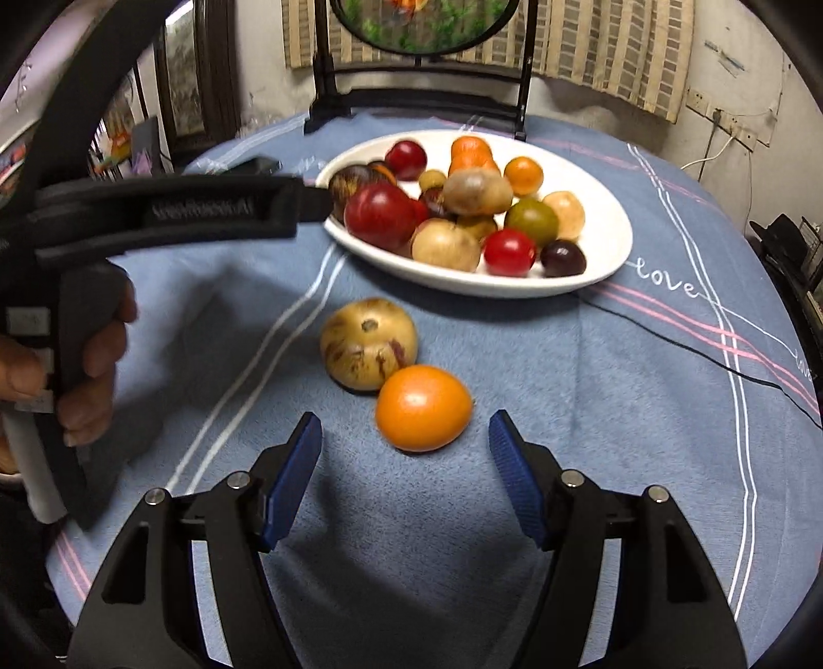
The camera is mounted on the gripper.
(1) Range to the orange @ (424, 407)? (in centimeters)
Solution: Somewhere near 11 cm.
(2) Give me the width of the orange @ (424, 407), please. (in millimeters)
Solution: About 37 mm across.
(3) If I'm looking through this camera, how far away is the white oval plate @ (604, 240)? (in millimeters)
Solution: 200 mm from the camera.
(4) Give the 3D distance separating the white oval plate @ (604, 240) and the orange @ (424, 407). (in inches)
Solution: It's about 8 in.
